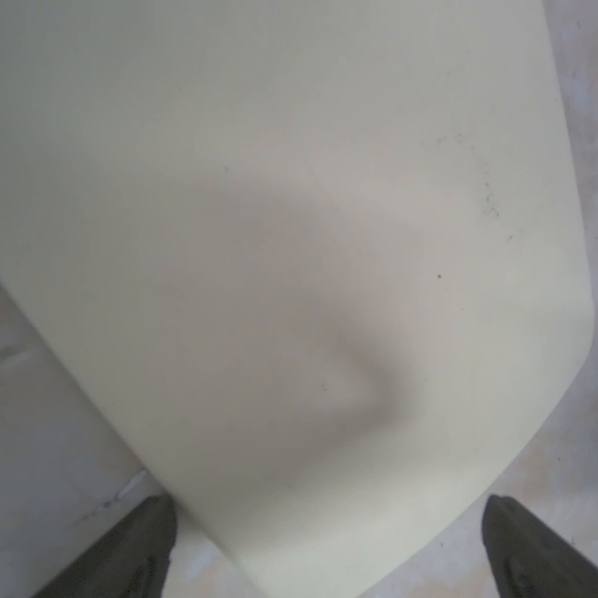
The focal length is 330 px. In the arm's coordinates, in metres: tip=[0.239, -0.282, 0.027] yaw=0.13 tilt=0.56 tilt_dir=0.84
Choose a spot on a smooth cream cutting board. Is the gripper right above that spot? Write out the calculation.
Smooth cream cutting board: pixel (265, 200)
Going straight down, the gripper lands at: (298, 476)
Gap right in the picture ≈ -0.010 m
Gap up in the picture ≈ 0.078 m
Picture right, in the arm's axes = (cos(yaw), sin(yaw)) = (cos(0.13), sin(0.13)) = (0.992, 0.130)
Picture up, in the arm's axes = (-sin(yaw), cos(yaw)) = (-0.130, 0.992)
Move = gap right × picture right + gap up × picture up = -0.010 × (0.992, 0.130) + 0.078 × (-0.130, 0.992) = (-0.020, 0.076) m
Goal = tip + move = (0.239, -0.282) + (-0.020, 0.076) = (0.219, -0.206) m
Distance to move = √((-0.020)² + 0.076²) = 0.079 m
Lined up (within 0.02 m)? 0.079 ≥ 0.02, so no
